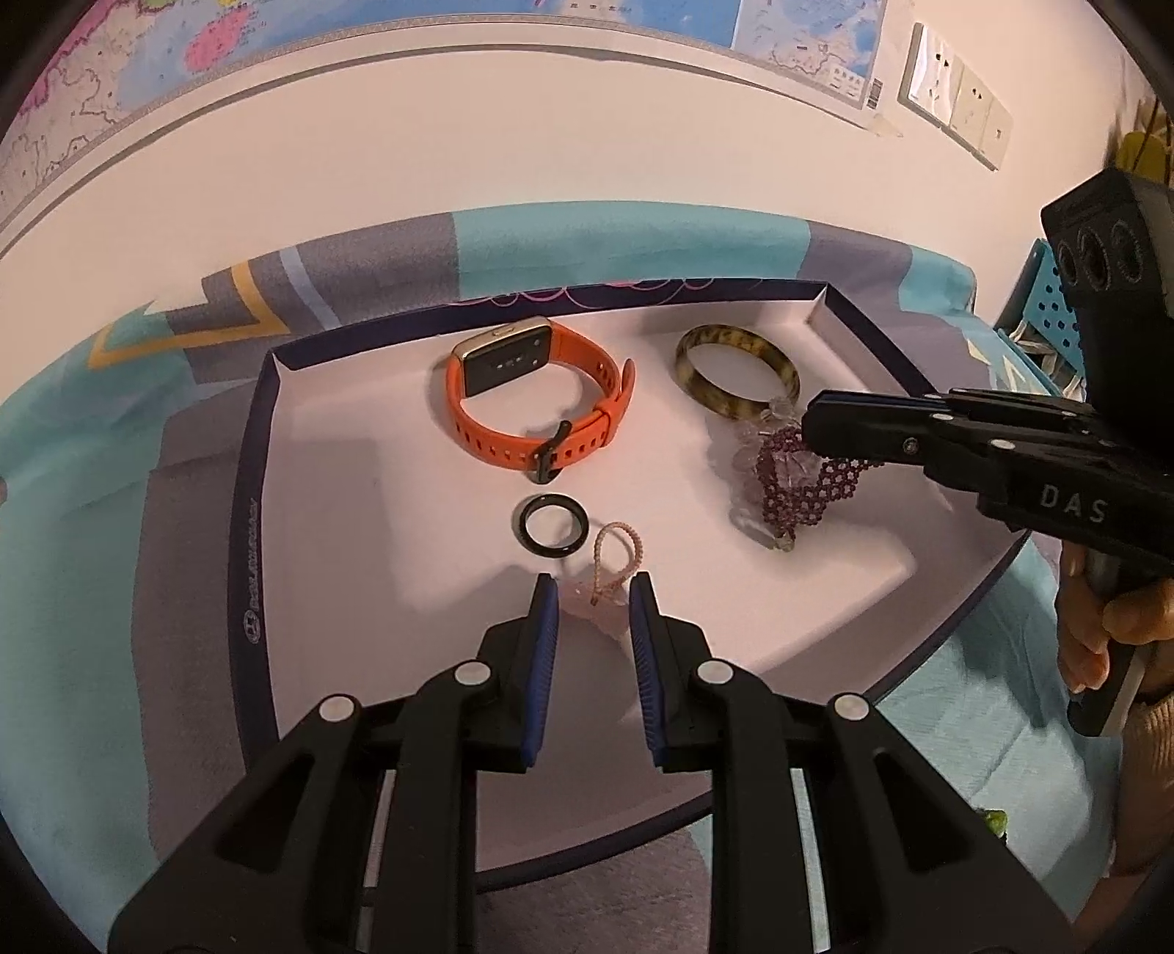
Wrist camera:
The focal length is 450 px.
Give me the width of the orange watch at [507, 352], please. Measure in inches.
2.7
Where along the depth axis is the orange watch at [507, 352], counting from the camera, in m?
0.169
